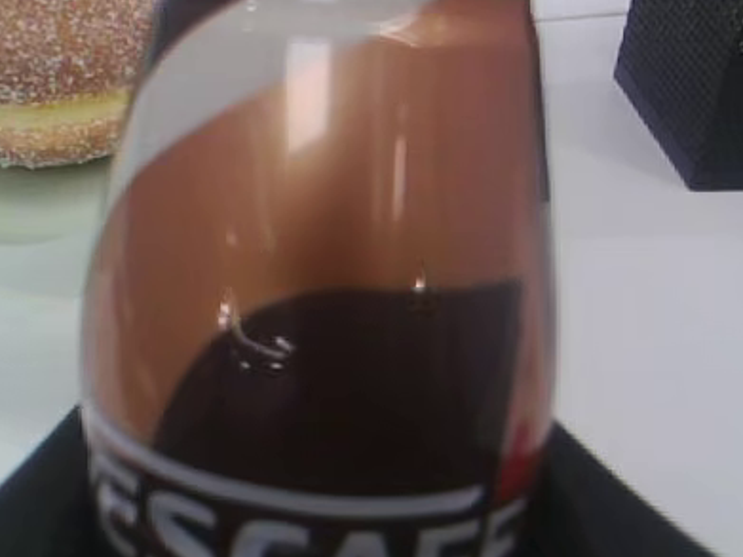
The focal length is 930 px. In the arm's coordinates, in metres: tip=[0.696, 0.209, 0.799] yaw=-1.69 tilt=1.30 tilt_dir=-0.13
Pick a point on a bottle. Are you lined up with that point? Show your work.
Bottle: pixel (329, 278)
Spot straight below the gripper: (307, 472)
Offset right in the image ≈ -0.001 m
Offset up in the image ≈ -0.018 m, ignoring height (the point only appears above the landing spot because of the viewpoint)
Image right, in the arm's axes = (cos(yaw), sin(yaw)) = (cos(-1.69), sin(-1.69)) = (-0.119, -0.993)
Image up, in the arm's axes = (-sin(yaw), cos(yaw)) = (0.993, -0.119)
Move = offset right · image right + offset up · image up = -0.001 · (-0.119, -0.993) + (-0.018) · (0.993, -0.119) = (-0.018, 0.003) m
Target = tip + move = (0.696, 0.209) + (-0.018, 0.003) = (0.678, 0.212) m
Distance to move = √((-0.018)² + 0.003²) = 0.018 m
Lined up (within 0.02 m)? 0.018 < 0.02, so yes
